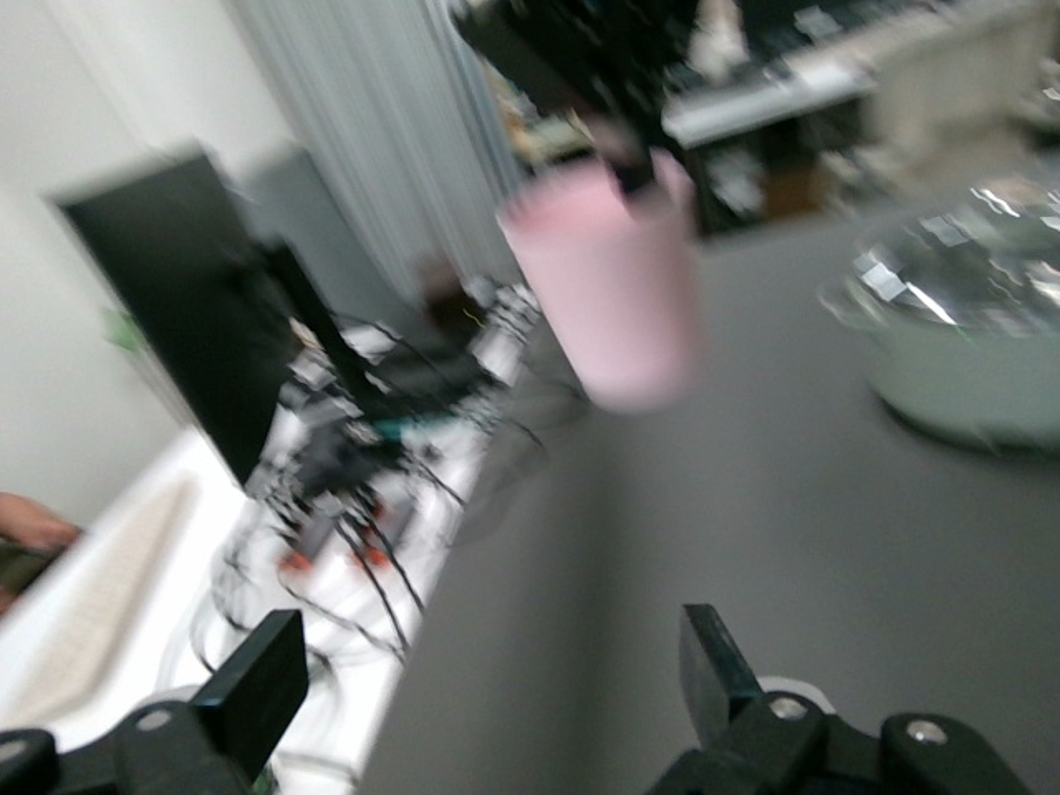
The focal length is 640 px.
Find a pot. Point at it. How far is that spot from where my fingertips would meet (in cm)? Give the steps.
Where the fingertips would meet: at (494, 647), depth ~ 16.4 cm
Pot: at (951, 293), depth ~ 53.0 cm
Ahead = object depth - fingertip depth = 53.0 - 16.4 = 36.6 cm
Right of the fingertips ~ 35.7 cm
Down from the fingertips ~ -15.4 cm
Total distance = sqrt(ahead**2 + right**2 + down**2) = sqrt(36.6**2 + 35.7**2 + (-15.4)**2) = 53.4 cm
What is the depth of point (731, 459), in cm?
67.4
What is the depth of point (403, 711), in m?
0.551
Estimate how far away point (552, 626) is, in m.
0.573
